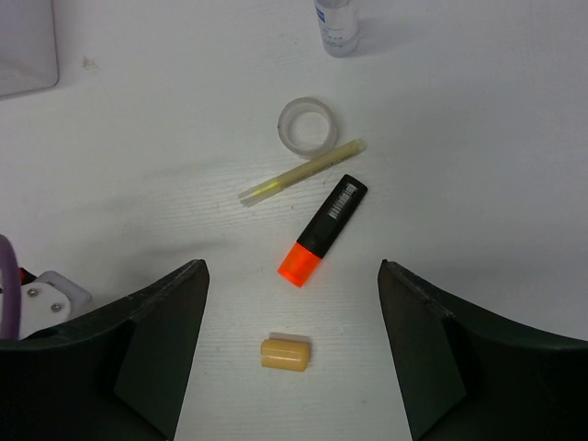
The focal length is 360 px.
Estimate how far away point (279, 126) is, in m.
0.31
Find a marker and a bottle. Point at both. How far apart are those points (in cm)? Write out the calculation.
Marker: at (319, 234), depth ≈ 31.0 cm
Bottle: at (337, 14), depth ≈ 25.6 cm
Difference across the image ≈ 15.9 cm
Depth difference = 31.0 − 25.6 = 5.4 cm
Straight-line distance = √(difference across the image² + depth difference²) = √(15.9² + 5.4²) = 16.8 cm
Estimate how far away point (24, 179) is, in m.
0.38
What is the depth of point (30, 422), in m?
0.06
